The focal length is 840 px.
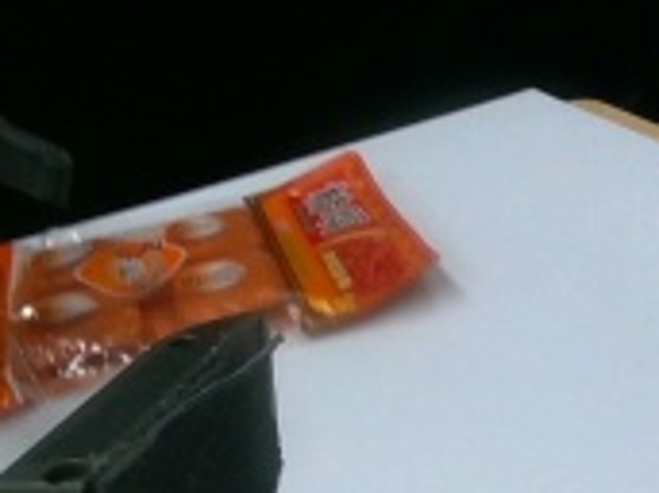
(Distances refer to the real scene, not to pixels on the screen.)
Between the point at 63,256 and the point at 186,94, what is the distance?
0.792 m

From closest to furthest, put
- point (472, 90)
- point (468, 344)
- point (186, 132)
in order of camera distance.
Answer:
point (468, 344) < point (186, 132) < point (472, 90)

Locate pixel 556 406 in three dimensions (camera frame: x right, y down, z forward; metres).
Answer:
(0.109, 0.077, 0.388)

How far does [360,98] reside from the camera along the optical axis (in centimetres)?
145.5

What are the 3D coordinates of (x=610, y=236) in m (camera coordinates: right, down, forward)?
(0.179, -0.007, 0.516)

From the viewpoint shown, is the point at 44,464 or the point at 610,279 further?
the point at 610,279

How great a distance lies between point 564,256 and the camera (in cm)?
50.7

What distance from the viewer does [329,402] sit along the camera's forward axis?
0.424 meters

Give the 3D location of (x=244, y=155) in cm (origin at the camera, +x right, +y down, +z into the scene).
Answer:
(-12.2, -13.9, 138.9)

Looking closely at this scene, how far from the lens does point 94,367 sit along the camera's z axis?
471 millimetres

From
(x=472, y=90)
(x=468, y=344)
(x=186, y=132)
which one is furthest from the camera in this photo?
(x=472, y=90)

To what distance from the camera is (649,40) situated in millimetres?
1580

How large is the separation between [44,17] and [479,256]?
86.1 centimetres

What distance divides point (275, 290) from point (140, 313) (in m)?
0.073

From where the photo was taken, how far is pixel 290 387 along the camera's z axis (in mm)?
440

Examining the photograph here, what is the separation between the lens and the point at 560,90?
166.9cm

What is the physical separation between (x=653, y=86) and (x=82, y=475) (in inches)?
67.64

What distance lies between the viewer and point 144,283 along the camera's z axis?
0.516m

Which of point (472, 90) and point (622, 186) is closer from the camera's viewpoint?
point (622, 186)

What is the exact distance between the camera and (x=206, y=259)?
0.531 meters

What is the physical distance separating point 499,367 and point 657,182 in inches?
9.26

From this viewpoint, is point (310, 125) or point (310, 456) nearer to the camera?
point (310, 456)

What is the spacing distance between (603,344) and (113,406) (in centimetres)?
38.2
